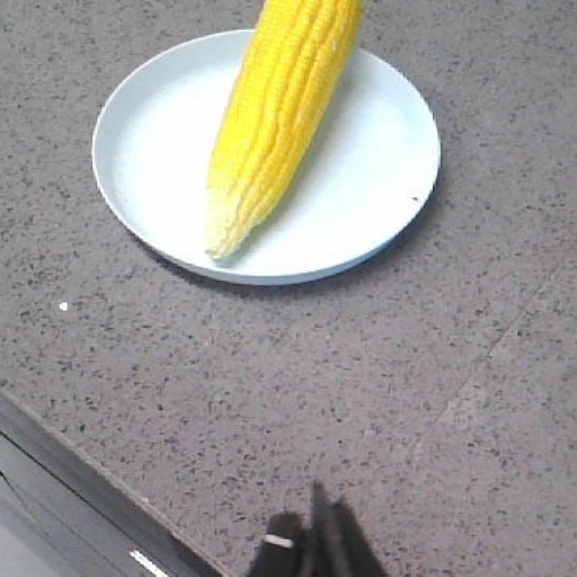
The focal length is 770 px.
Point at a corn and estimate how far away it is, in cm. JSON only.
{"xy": [303, 38], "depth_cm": 39.8}
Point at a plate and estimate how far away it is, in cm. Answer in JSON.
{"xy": [366, 173], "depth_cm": 42.4}
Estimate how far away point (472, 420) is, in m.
0.35
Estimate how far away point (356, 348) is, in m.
0.37
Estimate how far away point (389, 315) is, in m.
0.38
